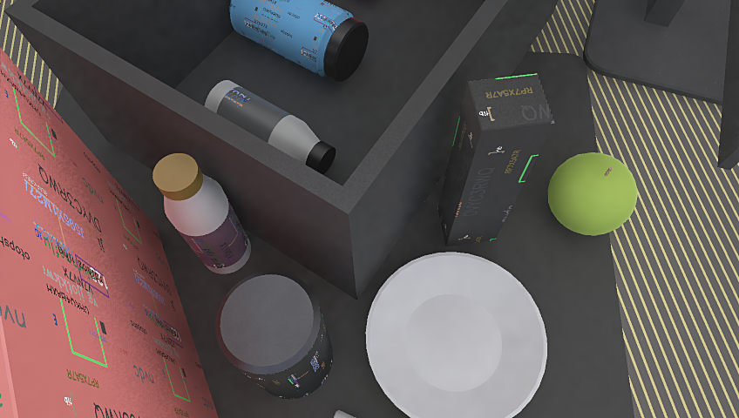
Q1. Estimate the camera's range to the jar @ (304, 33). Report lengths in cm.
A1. approx. 52.2 cm

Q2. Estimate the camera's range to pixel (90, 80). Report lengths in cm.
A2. approx. 40.5 cm

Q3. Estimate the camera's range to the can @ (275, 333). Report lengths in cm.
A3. approx. 33.3 cm

